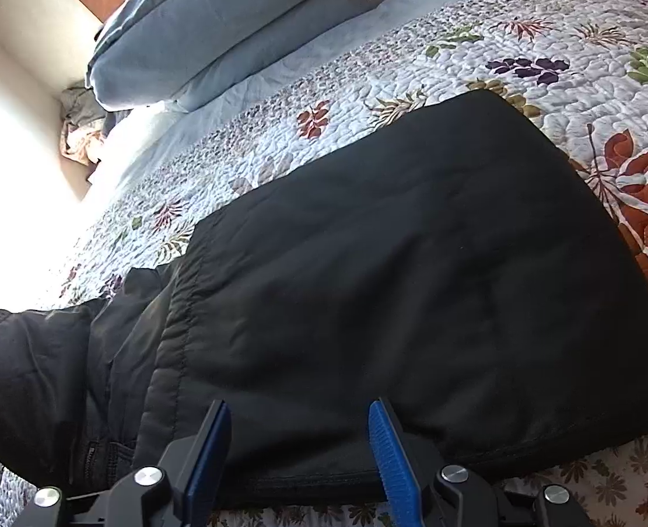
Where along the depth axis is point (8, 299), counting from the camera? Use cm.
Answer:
112.6cm
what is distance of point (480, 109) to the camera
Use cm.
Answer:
18.3cm
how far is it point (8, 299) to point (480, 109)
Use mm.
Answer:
1771mm
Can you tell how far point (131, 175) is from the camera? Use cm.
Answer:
86.3cm
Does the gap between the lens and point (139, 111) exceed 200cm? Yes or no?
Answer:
no
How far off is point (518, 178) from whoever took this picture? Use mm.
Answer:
140mm
